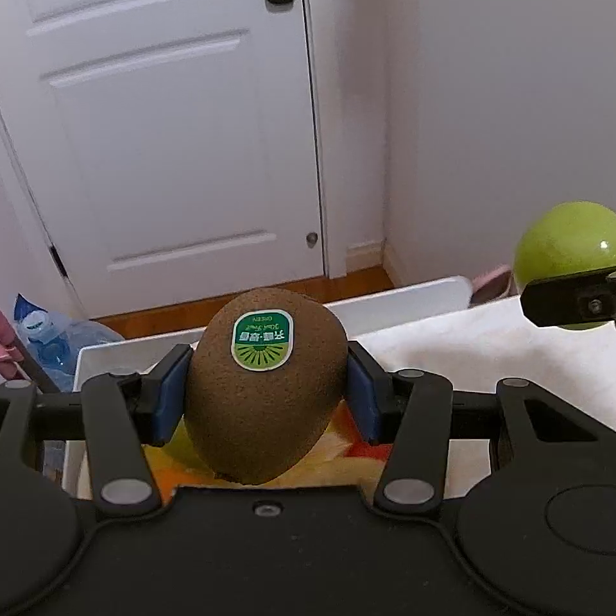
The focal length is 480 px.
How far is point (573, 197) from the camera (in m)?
0.54
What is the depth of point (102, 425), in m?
0.08
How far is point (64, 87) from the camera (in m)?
1.00
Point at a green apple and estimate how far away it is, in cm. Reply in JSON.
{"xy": [579, 236], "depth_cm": 15.5}
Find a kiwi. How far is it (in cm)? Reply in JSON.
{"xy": [251, 421], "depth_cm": 12.0}
